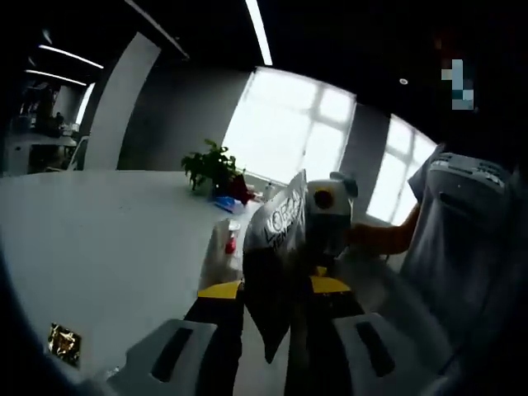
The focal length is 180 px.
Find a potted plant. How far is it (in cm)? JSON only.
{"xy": [211, 169], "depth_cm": 101.3}
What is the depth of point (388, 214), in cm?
239.1
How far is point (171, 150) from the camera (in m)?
2.54
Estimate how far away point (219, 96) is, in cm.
241.1
